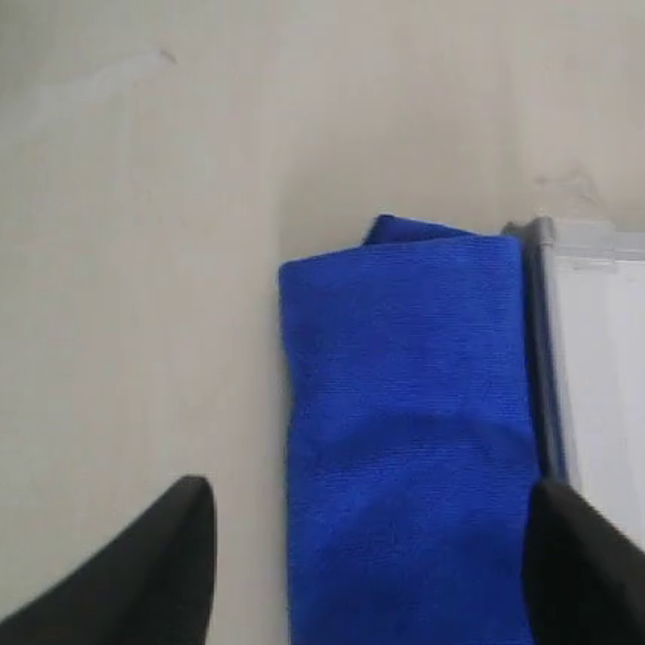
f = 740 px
The blue cloth located at (401, 347) appears at a camera distance of twenty-five centimetres.
